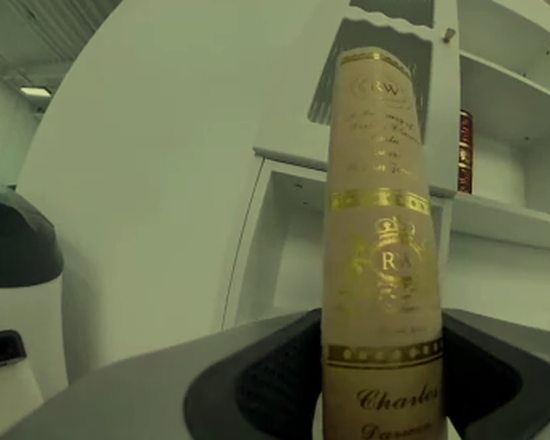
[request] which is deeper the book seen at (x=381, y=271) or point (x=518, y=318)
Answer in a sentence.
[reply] That's point (x=518, y=318).
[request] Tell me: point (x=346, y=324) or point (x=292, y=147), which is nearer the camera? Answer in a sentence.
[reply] It's point (x=346, y=324).
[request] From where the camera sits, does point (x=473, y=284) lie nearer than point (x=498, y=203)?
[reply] no
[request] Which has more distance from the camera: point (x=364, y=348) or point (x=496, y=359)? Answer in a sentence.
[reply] Point (x=364, y=348) sits farther back.
